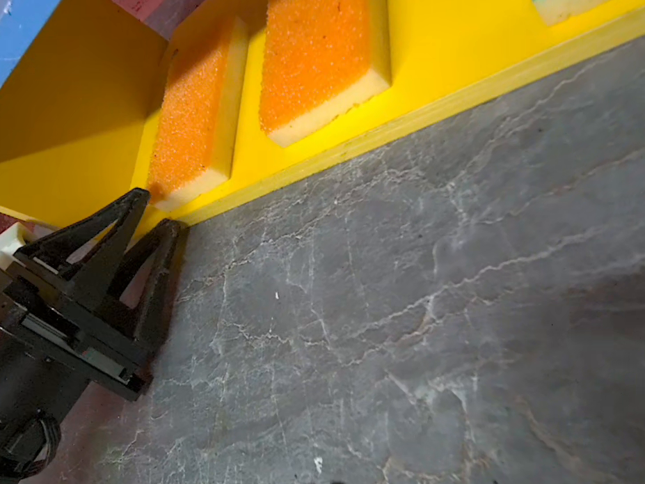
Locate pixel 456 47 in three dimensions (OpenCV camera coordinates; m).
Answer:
(0.054, -0.074, 0.193)

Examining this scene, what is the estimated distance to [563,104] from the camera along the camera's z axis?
0.168 meters

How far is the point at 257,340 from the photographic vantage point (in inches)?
9.47

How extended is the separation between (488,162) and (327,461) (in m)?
0.127

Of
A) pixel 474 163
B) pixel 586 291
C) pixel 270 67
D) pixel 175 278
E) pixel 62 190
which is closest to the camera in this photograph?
pixel 586 291

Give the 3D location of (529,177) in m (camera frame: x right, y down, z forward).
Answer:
(0.073, -0.021, 0.168)

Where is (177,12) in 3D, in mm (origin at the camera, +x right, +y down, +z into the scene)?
(-149, -219, 480)

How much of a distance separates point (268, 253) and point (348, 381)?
0.289 ft

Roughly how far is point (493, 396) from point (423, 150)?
0.099 m

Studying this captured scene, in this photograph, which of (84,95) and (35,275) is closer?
(35,275)

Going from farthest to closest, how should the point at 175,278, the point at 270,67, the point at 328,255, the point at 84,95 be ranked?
the point at 84,95
the point at 175,278
the point at 270,67
the point at 328,255

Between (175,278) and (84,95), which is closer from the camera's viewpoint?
(175,278)

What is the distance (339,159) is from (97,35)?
27.5cm

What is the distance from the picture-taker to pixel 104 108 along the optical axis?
0.381 metres

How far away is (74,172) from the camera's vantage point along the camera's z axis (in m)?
0.355

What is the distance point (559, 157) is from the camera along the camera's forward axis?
16.3 cm

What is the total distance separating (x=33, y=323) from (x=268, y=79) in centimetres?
16.5

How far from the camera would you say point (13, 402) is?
0.235 meters

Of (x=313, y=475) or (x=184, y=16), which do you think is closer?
(x=313, y=475)

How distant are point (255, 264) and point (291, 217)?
33 millimetres

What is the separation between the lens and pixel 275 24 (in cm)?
25.8

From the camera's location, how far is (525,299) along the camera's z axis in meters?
0.156

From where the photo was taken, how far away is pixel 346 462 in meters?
0.183
